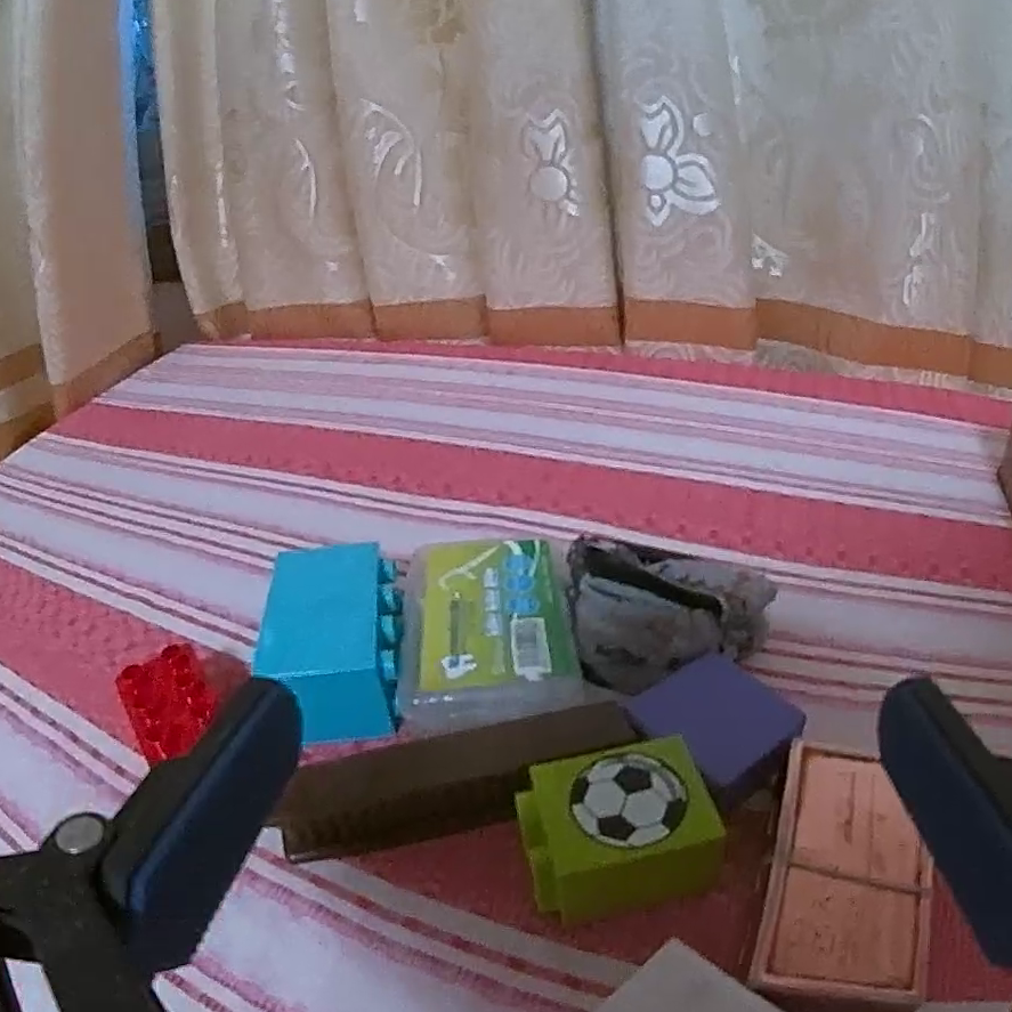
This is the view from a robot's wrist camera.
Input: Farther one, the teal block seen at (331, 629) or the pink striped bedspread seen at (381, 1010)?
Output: the teal block
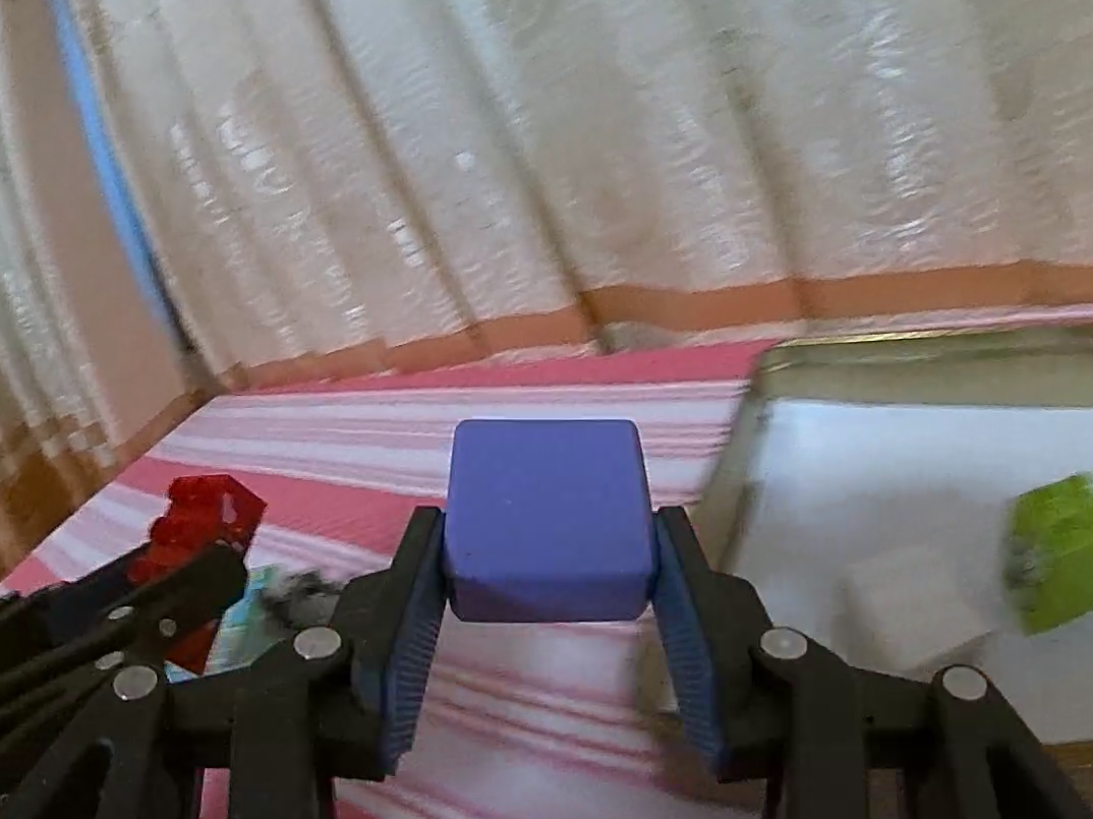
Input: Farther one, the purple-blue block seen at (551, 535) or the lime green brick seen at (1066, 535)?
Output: the lime green brick
